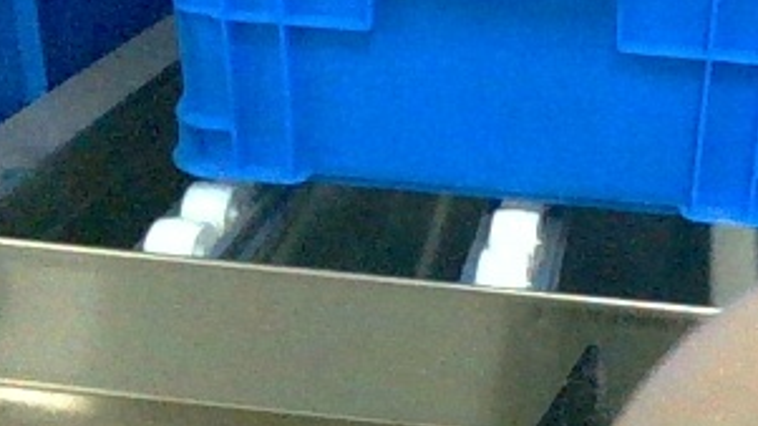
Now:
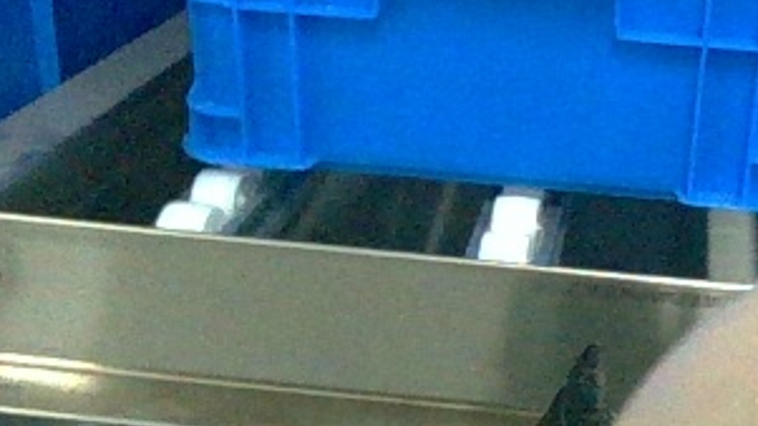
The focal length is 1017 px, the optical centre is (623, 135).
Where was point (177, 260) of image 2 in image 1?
[165, 285]
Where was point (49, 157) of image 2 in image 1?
[34, 172]
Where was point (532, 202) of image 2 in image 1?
[531, 217]
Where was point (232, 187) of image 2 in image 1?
[224, 201]
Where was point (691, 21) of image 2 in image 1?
[695, 33]
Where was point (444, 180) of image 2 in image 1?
[440, 193]
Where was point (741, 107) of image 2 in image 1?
[747, 120]
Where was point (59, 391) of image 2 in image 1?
[47, 414]
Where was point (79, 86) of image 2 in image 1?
[65, 96]
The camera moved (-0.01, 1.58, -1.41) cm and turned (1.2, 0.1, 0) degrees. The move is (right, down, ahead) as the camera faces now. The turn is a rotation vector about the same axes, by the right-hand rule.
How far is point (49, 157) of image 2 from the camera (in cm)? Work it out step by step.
Same point in image 1: (34, 172)
Lens distortion: small
Without the rotation = (34, 172) rotated by (-1.2, -0.1, 0) degrees = (31, 193)
Shift in y = 193 − 157 = 36 px
Pixels from centre = 193 − 135 = 58 px
Depth = (focal length × move down − pixels from centre × move ahead) ÷ shift = (1017 × 1.58 − 58 × (-1.41)) ÷ 36 = (1606.86 − (-81.78)) ÷ 36 = 1688.64 ÷ 36 = 46.9 cm
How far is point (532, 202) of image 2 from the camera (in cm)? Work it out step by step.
Same point in image 1: (531, 217)
Lens distortion: small
Without the rotation = (531, 217) rotated by (-1.2, -0.1, 0) degrees = (529, 238)
Shift in y = 238 − 202 = 36 px
Pixels from centre = 238 − 135 = 103 px
Depth = (focal length × move down − pixels from centre × move ahead) ÷ shift = (1017 × 1.58 − 103 × (-1.41)) ÷ 36 = (1606.86 − (-145.23)) ÷ 36 = 1752.09 ÷ 36 = 48.7 cm
